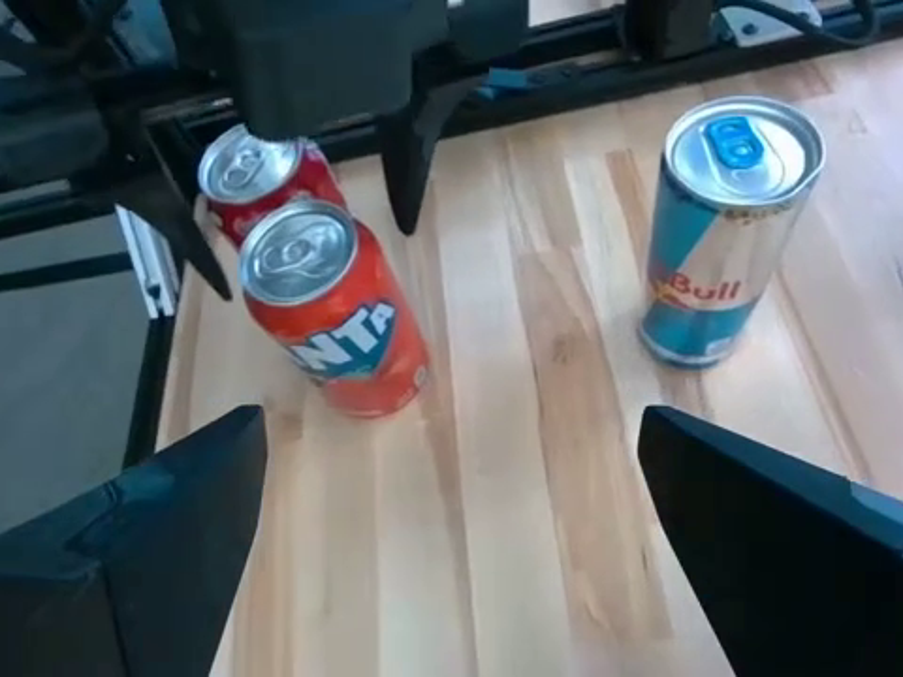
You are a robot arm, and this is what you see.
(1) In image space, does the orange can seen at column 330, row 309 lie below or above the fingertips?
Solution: The orange can seen at column 330, row 309 appears above the fingertips in the 2D image.
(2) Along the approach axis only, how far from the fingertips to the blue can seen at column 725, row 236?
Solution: The blue can seen at column 725, row 236: 12.5 centimetres.
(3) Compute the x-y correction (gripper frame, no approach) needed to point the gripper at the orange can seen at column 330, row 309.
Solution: Go 4.4 centimetres to the left and 2.3 centimetres down.
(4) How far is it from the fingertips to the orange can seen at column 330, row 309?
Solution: approx 15.2 centimetres
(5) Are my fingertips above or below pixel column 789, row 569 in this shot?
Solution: The fingertips appear above pixel column 789, row 569 in the shot.
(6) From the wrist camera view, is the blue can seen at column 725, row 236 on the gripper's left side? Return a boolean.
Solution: False
